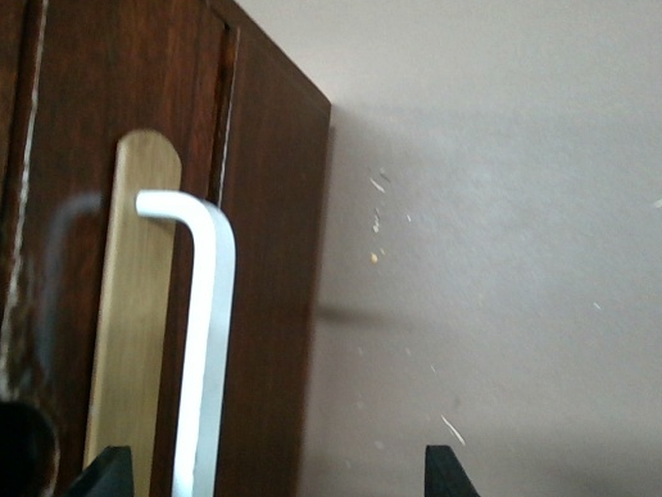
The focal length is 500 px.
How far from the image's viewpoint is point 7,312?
0.117 metres

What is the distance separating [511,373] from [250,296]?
0.455ft

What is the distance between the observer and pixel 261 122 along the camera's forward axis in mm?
223

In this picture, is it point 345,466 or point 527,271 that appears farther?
point 345,466

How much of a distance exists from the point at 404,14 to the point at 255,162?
149 mm

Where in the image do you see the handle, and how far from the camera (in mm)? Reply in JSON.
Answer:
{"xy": [211, 321], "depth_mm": 140}

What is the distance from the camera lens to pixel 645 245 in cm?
24.1

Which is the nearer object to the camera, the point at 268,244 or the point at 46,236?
the point at 46,236

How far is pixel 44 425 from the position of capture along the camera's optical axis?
0.413ft

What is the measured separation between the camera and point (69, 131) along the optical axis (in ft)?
0.428

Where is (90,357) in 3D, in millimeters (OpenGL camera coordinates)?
(-70, -32, -139)

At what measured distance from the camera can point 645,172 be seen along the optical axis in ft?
0.803

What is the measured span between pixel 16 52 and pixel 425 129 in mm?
213

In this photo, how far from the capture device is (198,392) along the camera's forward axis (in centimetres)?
13.7

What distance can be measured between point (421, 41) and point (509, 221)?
117mm

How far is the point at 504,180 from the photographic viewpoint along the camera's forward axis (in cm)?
26.8

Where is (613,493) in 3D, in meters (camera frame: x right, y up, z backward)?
(0.133, -0.116, -0.232)

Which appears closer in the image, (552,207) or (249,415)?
(249,415)
